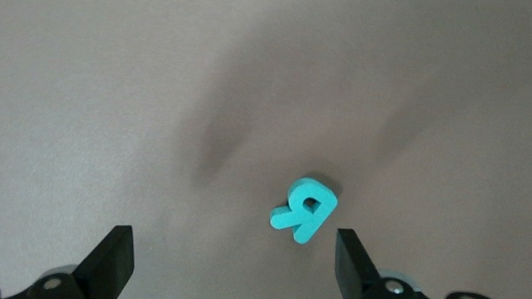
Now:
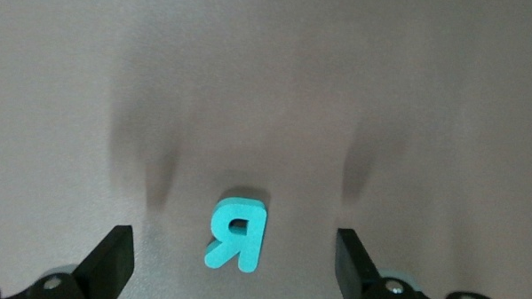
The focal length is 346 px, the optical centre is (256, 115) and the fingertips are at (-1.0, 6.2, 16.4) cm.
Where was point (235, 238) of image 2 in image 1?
[303, 212]
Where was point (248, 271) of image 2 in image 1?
[301, 242]
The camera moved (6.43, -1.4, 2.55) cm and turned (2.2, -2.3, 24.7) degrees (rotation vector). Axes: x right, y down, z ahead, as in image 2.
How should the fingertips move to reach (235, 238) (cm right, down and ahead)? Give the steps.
Same point in image 1: (303, 212)
Lens distortion: small
Corrected for the turn = (303, 212) rotated by (-2.2, 2.3, -24.7) degrees = (357, 195)
Disparity in x = 357 − 235 = 122 px
Pixels from centre = 357 − 256 = 101 px
Depth = (focal length × move right − pixels from centre × move ahead) / disparity = (346 × 6.43 − 101 × 2.55) / 122 = (2224.78 − 257.55) / 122 = 1967.23 / 122 = 16.1 cm
Right of the camera = (x − centre x) × depth / focal length = (235 − 256) × 16.1 / 346 = -1.0 cm
Down from the camera = (y − centre y) × depth / focal length = (238 − 115) × 16.1 / 346 = 5.7 cm
From the fingertips = (right, down, depth) − fingertips = (-1.0, 5.7, 16.1) − (-1.0, 6.2, 16.4) = (0.0, -0.5, -0.3) cm
Would closing now pinch that exact spot? yes
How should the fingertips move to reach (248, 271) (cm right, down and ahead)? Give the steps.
Same point in image 1: (301, 242)
Lens distortion: small
Corrected for the turn = (301, 242) rotated by (-2.2, 2.3, -24.7) degrees = (369, 224)
Disparity in x = 369 − 248 = 121 px
Pixels from centre = 369 − 256 = 113 px
Depth = (focal length × move right − pixels from centre × move ahead) / disparity = (346 × 6.43 − 113 × 2.55) / 121 = (2224.78 − 288.15) / 121 = 1936.63 / 121 = 16.0 cm
Right of the camera = (x − centre x) × depth / focal length = (248 − 256) × 16.0 / 346 = -0.4 cm
Down from the camera = (y − centre y) × depth / focal length = (271 − 115) × 16.0 / 346 = 7.2 cm
From the fingertips = (right, down, depth) − fingertips = (-0.4, 7.2, 16.0) − (-1.0, 6.2, 16.4) = (0.6, 1.0, -0.4) cm
Would closing now pinch that exact spot? maybe
